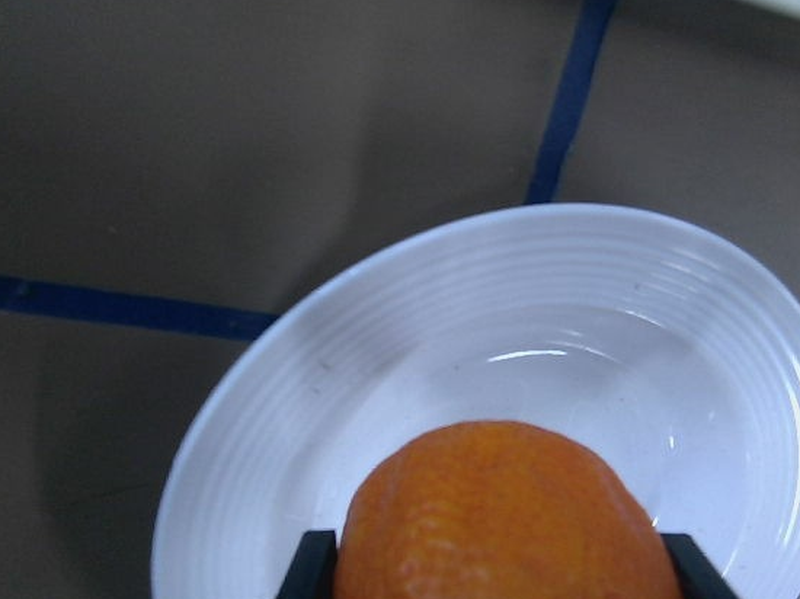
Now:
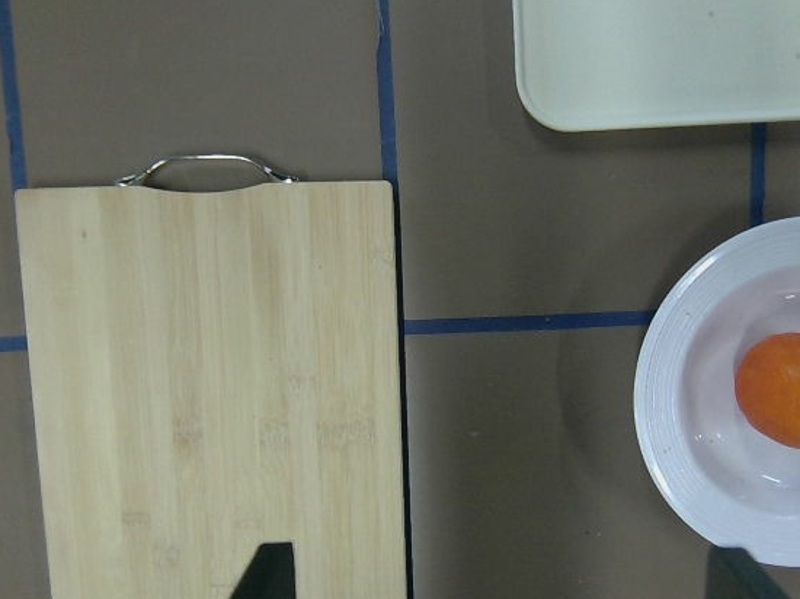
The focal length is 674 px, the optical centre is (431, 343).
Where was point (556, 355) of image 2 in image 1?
[45, 369]
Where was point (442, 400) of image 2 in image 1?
out of view
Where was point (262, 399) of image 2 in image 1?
out of view
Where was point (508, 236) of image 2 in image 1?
out of view
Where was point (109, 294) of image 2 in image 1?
out of view
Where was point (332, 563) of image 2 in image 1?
out of view
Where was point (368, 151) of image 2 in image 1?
out of view
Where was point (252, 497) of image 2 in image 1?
out of view
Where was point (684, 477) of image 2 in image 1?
out of view
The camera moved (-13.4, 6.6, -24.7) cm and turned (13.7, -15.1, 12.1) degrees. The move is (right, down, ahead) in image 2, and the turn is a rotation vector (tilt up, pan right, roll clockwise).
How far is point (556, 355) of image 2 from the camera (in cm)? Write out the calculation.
Match in image 1: (45, 369)
Lens distortion: small
With the camera's turn undone = (45, 369) rotated by (-13.7, 15.1, -12.1) degrees = (270, 583)
Disparity in x = 270 − 556 = -286 px
Pixels from centre = 270 − 431 = -161 px
Depth = (focal length × move right − pixels from centre × move ahead) / disparity = (674 × (-13.4) − (-161) × (-24.7)) / (-286) = (-9031.6 − 3976.7) / (-286) = -13008.3 / (-286) = 45.5 cm
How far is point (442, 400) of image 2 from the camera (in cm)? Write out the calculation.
Match in image 1: out of view, so can't triangulate
Depth ≈ 45.8 cm
